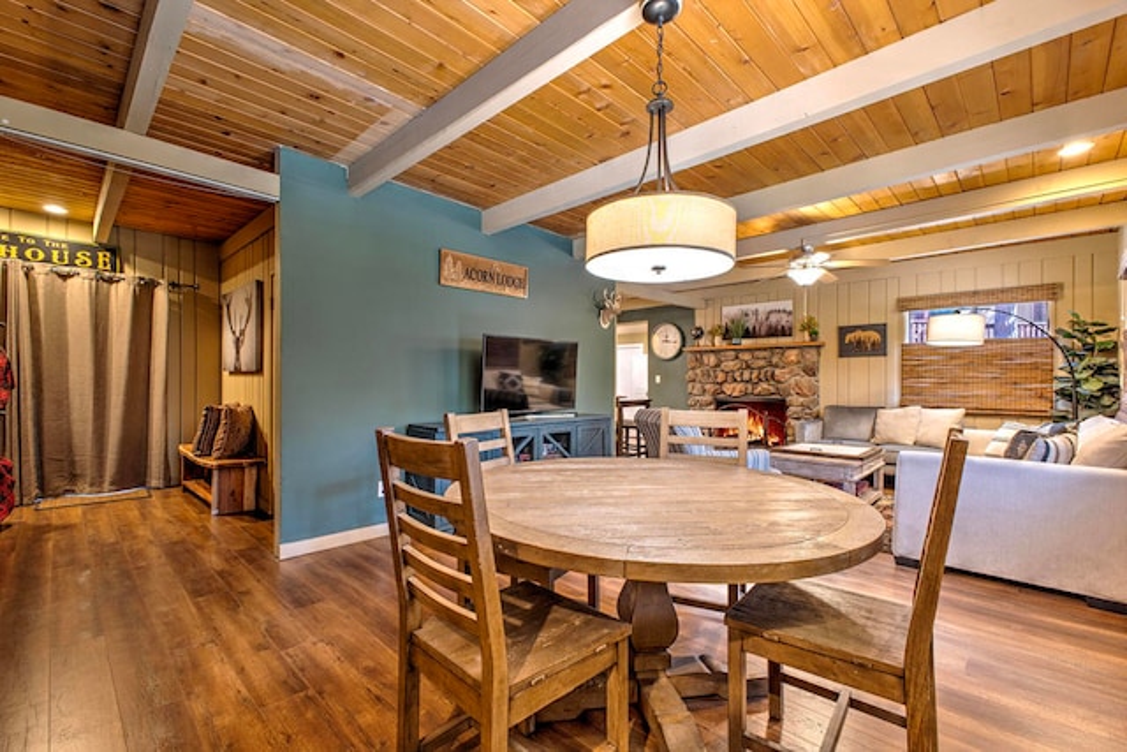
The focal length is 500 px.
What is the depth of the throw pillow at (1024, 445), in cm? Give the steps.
Edge pixels: (1032, 430), (1009, 459)
Real size ≈ 22.3 cm
Size in the image = √((1032 - 1009)² + (459 - 430)²) = 37 px
Depth = focal length × real size / size in the image = 500 × 22.3 / 37 = 301.4 cm
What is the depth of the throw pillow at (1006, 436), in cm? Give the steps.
Edge pixels: (1017, 421), (990, 455)
Real size ≈ 33.2 cm
Size in the image = √((1017 - 990)² + (455 - 421)²) = 43 px
Depth = focal length × real size / size in the image = 500 × 33.2 / 43 = 386.0 cm
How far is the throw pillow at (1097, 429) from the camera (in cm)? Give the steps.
Edge pixels: (1077, 446), (1126, 423)
Real size ≈ 32.5 cm
Size in the image = √((1126 - 1077)² + (446 - 423)²) = 54 px
Depth = focal length × real size / size in the image = 500 × 32.5 / 54 = 300.9 cm
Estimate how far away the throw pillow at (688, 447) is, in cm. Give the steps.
Edge pixels: (671, 450), (710, 450)
Real size ≈ 29.8 cm
Size in the image = 710 - 671 = 39 px
Depth = focal length × real size / size in the image = 500 × 29.8 / 39 = 382.1 cm
